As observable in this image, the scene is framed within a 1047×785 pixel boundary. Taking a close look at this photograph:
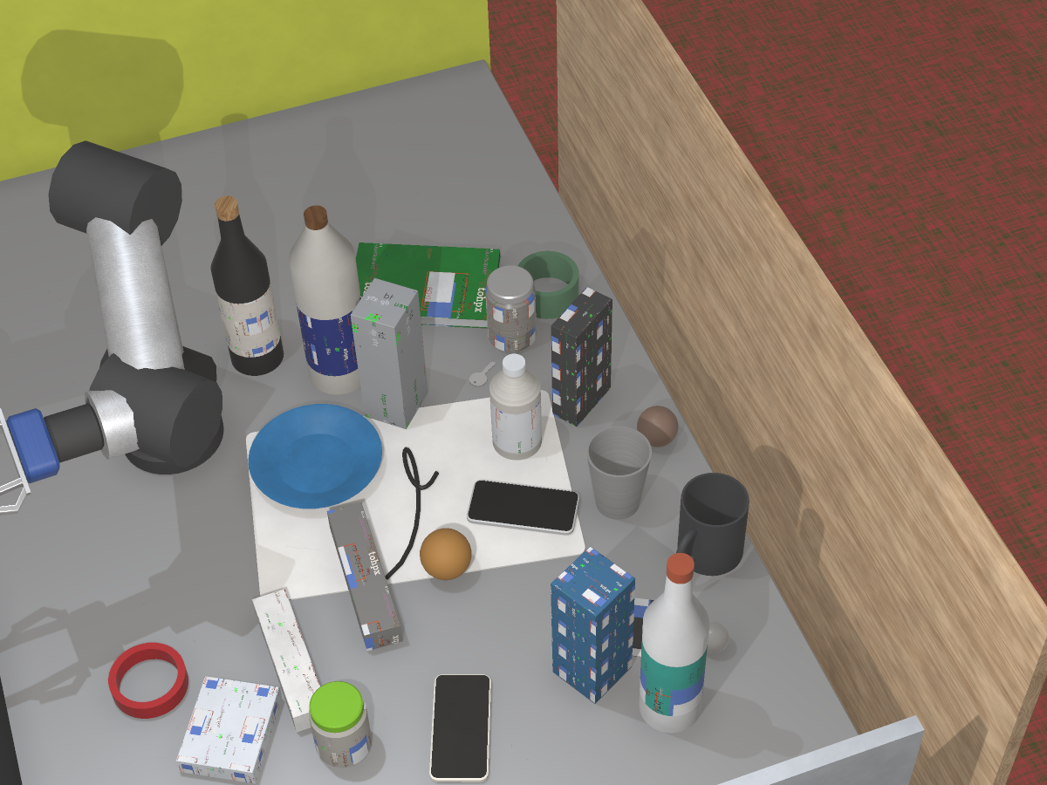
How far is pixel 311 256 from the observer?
2.339m

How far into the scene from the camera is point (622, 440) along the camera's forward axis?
2350 millimetres

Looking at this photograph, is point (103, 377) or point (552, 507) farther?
point (552, 507)

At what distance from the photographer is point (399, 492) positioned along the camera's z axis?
94.83 inches

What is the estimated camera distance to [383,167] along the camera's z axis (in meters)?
2.830

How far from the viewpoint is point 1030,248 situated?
365.3 cm

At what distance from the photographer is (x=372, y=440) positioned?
2444mm

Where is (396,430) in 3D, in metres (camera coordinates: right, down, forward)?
(-0.176, 0.052, 2.479)

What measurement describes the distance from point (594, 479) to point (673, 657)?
0.350m

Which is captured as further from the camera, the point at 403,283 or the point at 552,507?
the point at 403,283

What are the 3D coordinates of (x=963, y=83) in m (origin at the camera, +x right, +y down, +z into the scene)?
(0.980, -0.689, 3.990)

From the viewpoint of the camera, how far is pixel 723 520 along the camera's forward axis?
7.714 ft

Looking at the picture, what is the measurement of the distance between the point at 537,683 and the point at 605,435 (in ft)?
1.119

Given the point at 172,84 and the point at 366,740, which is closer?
the point at 366,740

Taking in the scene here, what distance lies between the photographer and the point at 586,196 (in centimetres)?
314.7

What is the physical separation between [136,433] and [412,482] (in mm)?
474

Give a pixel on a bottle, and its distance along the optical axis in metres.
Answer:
(674, 651), 2.027 metres

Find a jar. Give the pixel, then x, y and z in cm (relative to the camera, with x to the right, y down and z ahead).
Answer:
(510, 309), at (-1.8, -11.6, 249.5)

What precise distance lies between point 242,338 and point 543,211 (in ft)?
1.763
